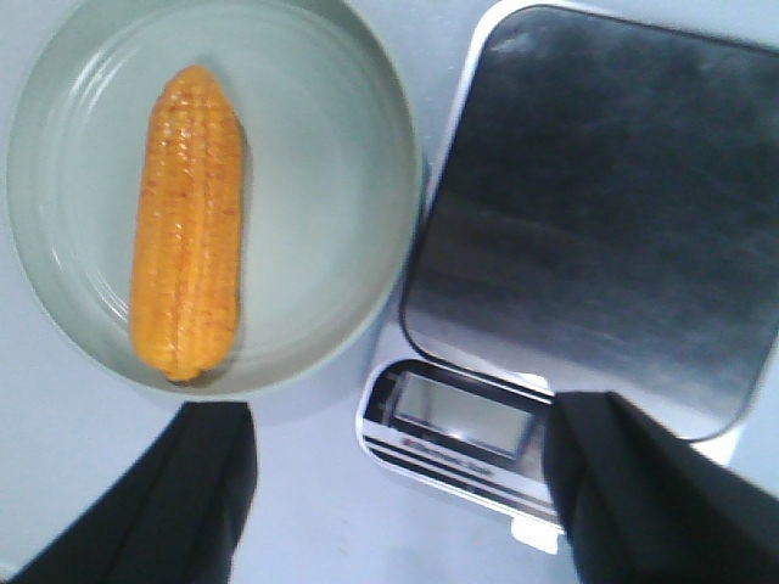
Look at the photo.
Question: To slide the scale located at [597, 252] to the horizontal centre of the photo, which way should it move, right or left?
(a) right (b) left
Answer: (b) left

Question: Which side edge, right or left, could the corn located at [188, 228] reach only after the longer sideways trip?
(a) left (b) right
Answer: (b) right

